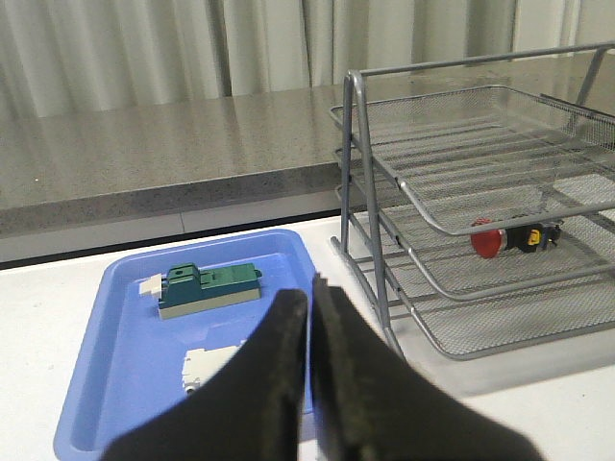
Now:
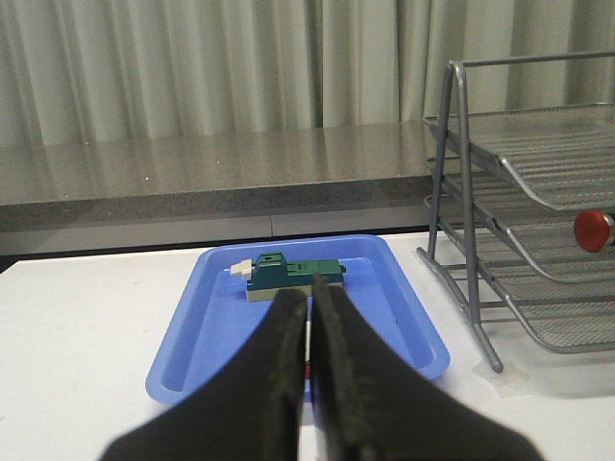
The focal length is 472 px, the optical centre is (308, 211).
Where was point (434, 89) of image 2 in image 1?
[343, 52]
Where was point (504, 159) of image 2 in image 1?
[402, 182]
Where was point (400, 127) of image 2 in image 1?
[311, 95]
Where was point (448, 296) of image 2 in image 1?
[360, 292]
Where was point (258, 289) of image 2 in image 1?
[170, 306]
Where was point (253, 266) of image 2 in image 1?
[163, 281]
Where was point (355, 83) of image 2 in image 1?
[261, 47]
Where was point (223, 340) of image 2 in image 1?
[137, 370]
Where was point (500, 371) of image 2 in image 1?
hidden
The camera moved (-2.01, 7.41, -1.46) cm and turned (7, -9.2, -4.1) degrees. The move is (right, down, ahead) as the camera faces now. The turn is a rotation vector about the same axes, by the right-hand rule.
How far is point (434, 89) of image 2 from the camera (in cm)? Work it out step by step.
Same point in image 1: (343, 52)
Lens distortion: small
Corrected for the turn = (343, 52) rotated by (-7, 9.2, 4.1) degrees = (428, 116)
Disparity in y = 116 − 89 = 27 px
Pixels from centre = 116 − 211 = -95 px
Depth = (focal length × move down − pixels from centre × move ahead) / disparity = (472 × 7.41 − (-95) × (-1.46)) / 27 = (3497.52 − 138.7) / 27 = 3358.82 / 27 = 124.4 cm
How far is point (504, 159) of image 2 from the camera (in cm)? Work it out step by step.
Same point in image 1: (402, 182)
Lens distortion: small
Corrected for the turn = (402, 182) rotated by (-7, 9.2, 4.1) degrees = (484, 250)
Disparity in y = 250 − 159 = 91 px
Pixels from centre = 250 − 211 = 39 px
Depth = (focal length × move down − pixels from centre × move ahead) / disparity = (472 × 7.41 − 39 × (-1.46)) / 91 = (3497.52 − (-56.94)) / 91 = 3554.46 / 91 = 39.1 cm
